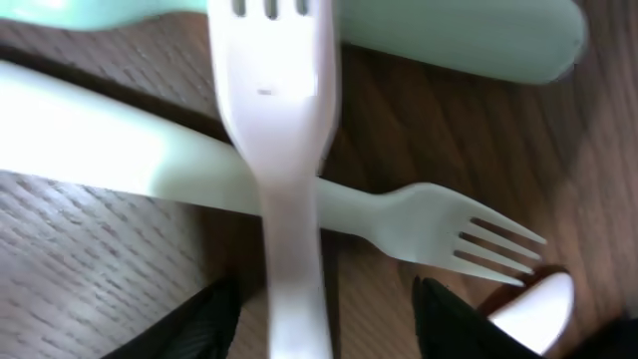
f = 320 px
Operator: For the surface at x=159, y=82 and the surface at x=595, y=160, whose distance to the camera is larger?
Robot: The surface at x=595, y=160
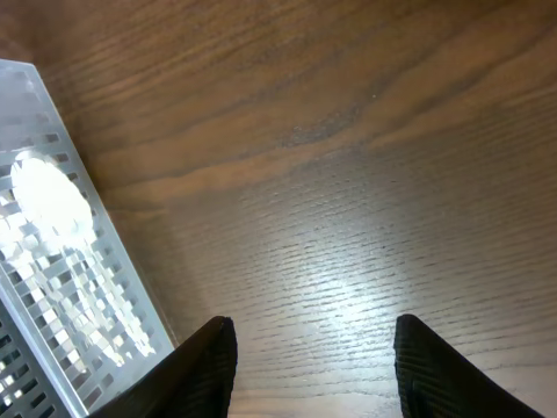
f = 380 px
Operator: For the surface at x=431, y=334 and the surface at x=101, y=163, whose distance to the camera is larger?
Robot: The surface at x=101, y=163
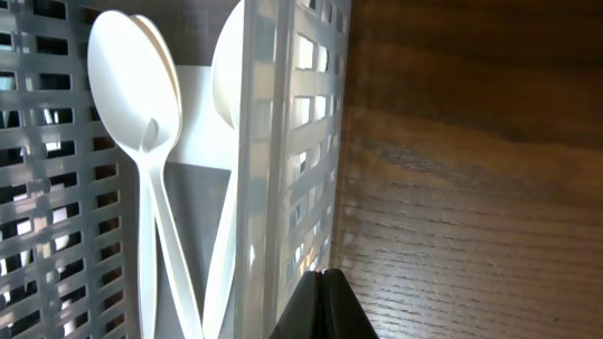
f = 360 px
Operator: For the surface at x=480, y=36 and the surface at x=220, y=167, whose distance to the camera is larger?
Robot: The surface at x=220, y=167
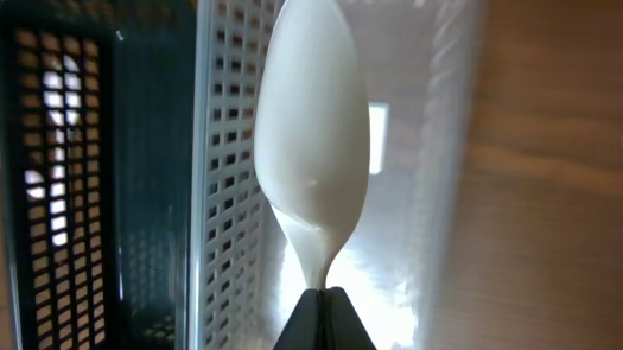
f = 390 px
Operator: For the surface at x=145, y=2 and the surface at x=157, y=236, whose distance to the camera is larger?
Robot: The surface at x=157, y=236
